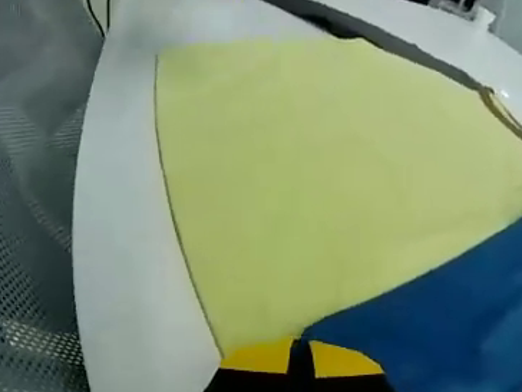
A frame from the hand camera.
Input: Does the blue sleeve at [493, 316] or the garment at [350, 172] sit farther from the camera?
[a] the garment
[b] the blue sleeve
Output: [a]
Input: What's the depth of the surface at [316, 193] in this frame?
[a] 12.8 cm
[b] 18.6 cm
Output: [b]
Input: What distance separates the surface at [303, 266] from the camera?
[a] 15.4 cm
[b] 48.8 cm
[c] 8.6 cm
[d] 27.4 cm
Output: [a]
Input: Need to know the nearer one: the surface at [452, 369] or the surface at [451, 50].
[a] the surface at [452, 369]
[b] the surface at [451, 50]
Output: [a]
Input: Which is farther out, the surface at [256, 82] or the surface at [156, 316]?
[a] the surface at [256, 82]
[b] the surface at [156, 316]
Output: [a]
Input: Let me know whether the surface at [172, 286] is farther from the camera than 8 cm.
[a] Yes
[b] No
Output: [a]
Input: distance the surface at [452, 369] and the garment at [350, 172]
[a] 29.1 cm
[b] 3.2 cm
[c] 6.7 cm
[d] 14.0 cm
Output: [d]
